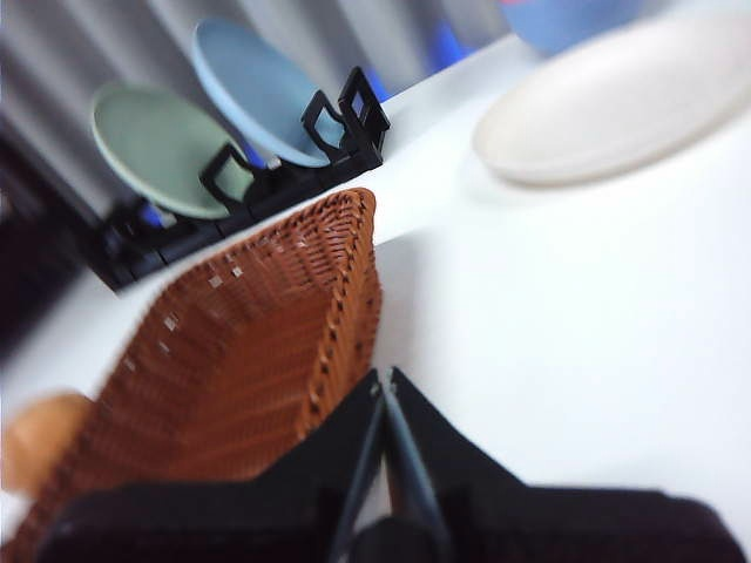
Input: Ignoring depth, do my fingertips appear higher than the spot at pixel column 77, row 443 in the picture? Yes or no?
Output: Yes.
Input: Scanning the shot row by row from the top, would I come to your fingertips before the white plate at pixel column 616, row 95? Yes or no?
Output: No.
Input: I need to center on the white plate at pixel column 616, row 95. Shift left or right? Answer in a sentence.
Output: To bring the tool in line with the white plate at pixel column 616, row 95, nudge it right.
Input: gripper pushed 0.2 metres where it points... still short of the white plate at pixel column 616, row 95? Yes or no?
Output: yes
